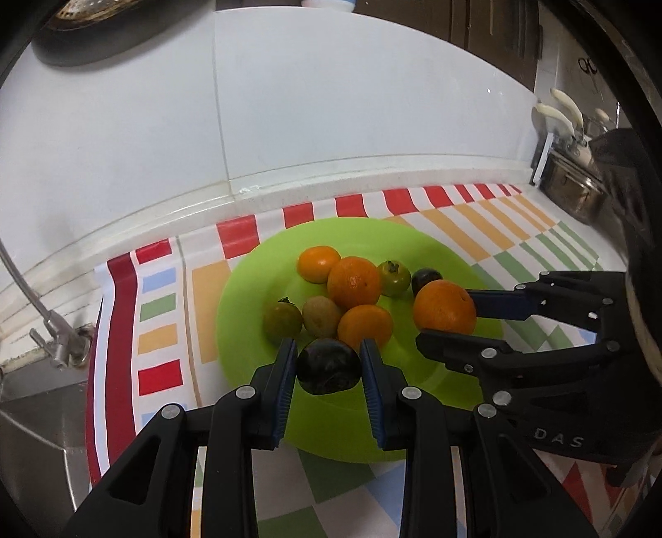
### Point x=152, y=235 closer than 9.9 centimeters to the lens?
no

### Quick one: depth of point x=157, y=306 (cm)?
19.6

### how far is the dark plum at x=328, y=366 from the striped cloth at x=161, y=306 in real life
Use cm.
17.7

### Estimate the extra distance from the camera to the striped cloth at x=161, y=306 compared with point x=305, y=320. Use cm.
3.3

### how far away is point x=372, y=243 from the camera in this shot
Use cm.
23.8

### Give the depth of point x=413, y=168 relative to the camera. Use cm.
31.8

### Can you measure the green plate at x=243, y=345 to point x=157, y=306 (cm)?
11.2

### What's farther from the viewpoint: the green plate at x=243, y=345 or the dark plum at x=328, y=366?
green plate

